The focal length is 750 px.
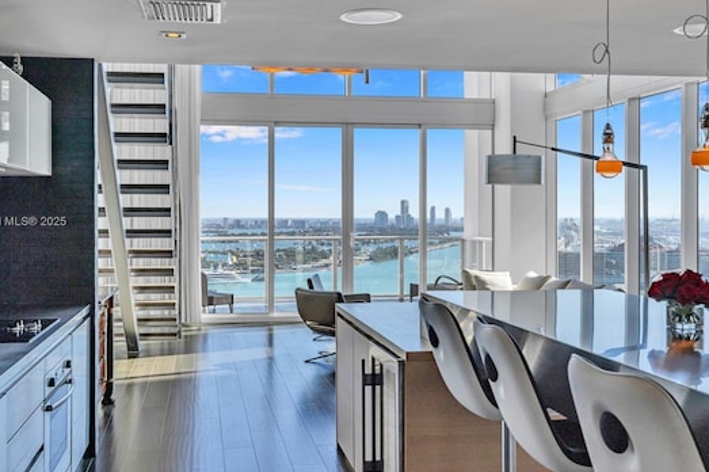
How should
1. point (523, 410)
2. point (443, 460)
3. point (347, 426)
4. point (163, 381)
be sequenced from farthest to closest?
1. point (163, 381)
2. point (347, 426)
3. point (443, 460)
4. point (523, 410)

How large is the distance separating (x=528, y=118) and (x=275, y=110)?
11.8ft

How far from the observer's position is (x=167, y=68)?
7.01 metres

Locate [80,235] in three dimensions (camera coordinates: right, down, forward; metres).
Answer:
(-1.71, 0.00, 4.60)

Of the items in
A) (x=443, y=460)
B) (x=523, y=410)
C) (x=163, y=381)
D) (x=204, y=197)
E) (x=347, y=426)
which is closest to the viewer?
(x=523, y=410)

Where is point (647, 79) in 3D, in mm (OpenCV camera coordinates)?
(3219, -1725, 8322)

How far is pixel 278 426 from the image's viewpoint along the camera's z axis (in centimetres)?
529

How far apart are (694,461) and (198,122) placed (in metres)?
9.23

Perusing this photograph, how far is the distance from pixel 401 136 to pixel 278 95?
75.3 inches

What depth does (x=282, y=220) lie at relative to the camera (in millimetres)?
10576

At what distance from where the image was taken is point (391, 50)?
470 centimetres

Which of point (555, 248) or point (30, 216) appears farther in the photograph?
point (555, 248)

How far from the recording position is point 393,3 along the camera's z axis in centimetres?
357

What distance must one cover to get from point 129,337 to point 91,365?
341 cm

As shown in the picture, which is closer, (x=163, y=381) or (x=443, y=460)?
(x=443, y=460)

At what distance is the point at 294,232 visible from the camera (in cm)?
1063

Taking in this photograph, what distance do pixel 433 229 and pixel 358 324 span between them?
23.6ft

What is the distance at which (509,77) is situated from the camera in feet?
35.2

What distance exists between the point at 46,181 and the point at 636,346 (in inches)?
142

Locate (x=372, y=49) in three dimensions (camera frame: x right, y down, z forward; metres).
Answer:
(0.11, -1.16, 4.65)

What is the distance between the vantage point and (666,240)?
8.04 meters

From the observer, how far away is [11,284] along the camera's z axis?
449cm

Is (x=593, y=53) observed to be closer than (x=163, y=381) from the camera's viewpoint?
Yes
